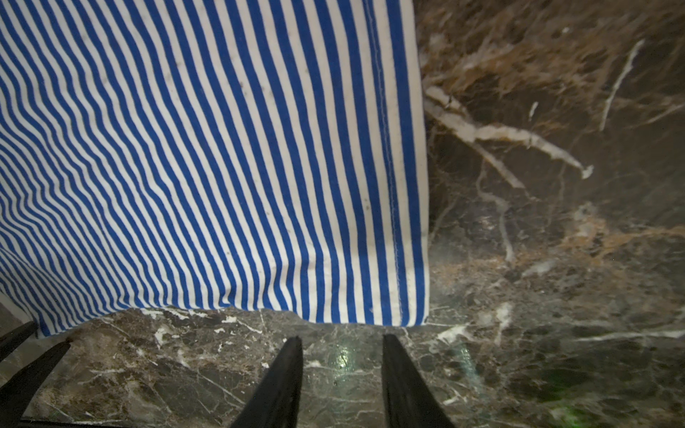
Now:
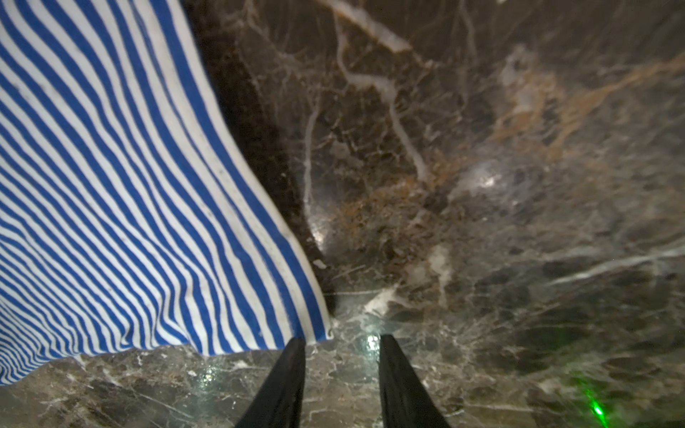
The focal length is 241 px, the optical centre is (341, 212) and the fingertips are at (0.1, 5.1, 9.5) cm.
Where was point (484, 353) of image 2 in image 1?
[516, 382]
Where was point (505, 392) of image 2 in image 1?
[524, 414]
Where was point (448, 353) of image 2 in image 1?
[490, 378]
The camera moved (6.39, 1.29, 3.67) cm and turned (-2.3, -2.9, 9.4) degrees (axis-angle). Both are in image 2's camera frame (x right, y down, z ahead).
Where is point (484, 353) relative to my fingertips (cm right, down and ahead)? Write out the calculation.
Match in image 1: (516, 382)
Lens distortion: small
Corrected for the turn = (516, 382) rotated by (2.3, 2.9, -9.4) degrees = (556, 343)
Parallax in x = 556 - 484 = 72 px
Pixels from centre = 556 - 341 = 215 px
Depth = (focal length * move right - pixels from centre * move ahead) / parallax = (241 * 6.39 - 215 * 3.67) / 72 = (1539.99 - 789.05) / 72 = 750.94 / 72 = 10.4 cm
Right of the camera: about 6.2 cm
Down from the camera: about 5.7 cm
Offset = (right, down, depth) - fingertips = (6.2, 5.7, 10.4) - (0.1, 5.1, 9.5) = (6.1, 0.6, 0.9) cm
If I closed now, would that point be between the fingertips? no
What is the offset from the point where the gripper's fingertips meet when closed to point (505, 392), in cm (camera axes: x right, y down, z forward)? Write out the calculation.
Match in image 1: (524, 414)
Lens distortion: small
Corrected for the turn = (524, 414) rotated by (2.3, 2.9, -9.4) degrees = (569, 373)
Parallax in x = 569 - 505 = 64 px
Pixels from centre = 569 - 341 = 228 px
Depth = (focal length * move right - pixels from centre * move ahead) / parallax = (241 * 6.39 - 228 * 3.67) / 64 = (1539.99 - 836.76) / 64 = 703.23 / 64 = 11.0 cm
Right of the camera: about 7.5 cm
Down from the camera: about 7.7 cm
Offset = (right, down, depth) - fingertips = (7.5, 7.7, 11.0) - (0.1, 5.1, 9.5) = (7.4, 2.6, 1.5) cm
If I closed now, would that point be between the fingertips? no
